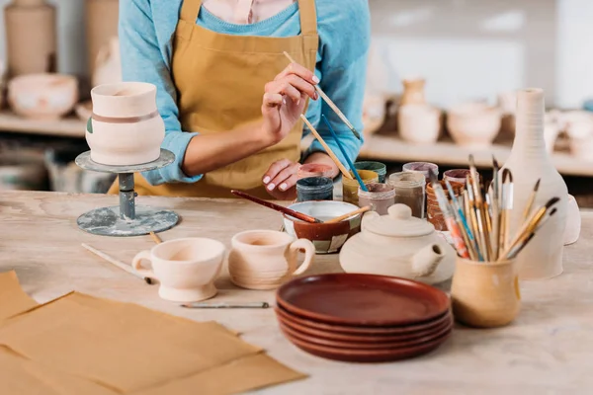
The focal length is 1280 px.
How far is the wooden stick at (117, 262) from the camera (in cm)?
150.0
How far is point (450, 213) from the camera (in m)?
1.350
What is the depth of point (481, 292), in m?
1.327
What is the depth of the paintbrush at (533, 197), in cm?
138.9
